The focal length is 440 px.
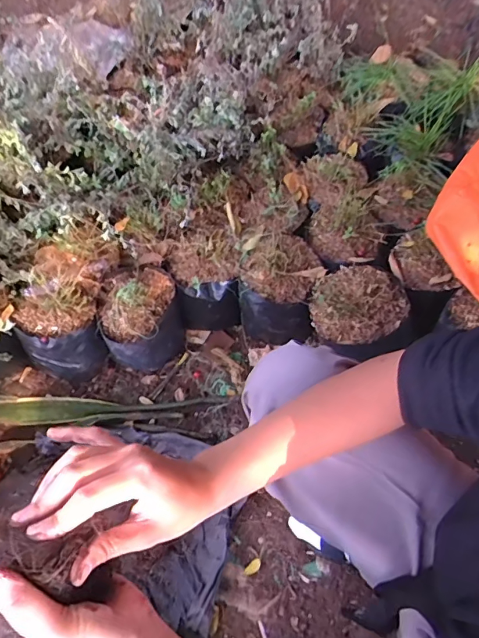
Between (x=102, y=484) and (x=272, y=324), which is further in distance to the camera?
(x=272, y=324)

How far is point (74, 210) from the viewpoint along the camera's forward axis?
776mm

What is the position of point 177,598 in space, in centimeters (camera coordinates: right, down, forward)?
(-9.4, 42.3, 67.1)

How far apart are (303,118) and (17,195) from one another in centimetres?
61.2

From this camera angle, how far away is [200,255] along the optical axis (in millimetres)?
797

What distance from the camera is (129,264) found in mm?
817

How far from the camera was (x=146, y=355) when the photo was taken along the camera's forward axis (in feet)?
2.64

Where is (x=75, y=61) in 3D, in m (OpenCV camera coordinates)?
(-0.331, -0.522, 0.898)

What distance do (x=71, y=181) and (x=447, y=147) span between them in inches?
28.34

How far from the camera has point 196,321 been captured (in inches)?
35.08

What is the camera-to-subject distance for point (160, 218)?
0.83 metres

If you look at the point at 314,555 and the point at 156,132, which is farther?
the point at 156,132

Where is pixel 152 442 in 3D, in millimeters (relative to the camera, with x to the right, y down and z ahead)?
(-149, 210, 755)

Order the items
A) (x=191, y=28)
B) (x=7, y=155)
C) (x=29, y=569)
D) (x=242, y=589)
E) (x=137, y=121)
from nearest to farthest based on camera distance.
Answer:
1. (x=29, y=569)
2. (x=242, y=589)
3. (x=7, y=155)
4. (x=137, y=121)
5. (x=191, y=28)

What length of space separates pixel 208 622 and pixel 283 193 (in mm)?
723

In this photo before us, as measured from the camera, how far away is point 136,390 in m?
0.86

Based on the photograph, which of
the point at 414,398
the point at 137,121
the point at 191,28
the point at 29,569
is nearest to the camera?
the point at 29,569

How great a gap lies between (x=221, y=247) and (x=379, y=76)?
1.671 feet

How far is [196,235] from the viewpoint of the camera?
32.85 inches

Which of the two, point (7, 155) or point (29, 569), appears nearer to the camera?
point (29, 569)

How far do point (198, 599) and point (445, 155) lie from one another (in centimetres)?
88.8

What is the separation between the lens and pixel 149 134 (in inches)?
32.29

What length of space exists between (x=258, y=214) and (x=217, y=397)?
1.172 feet
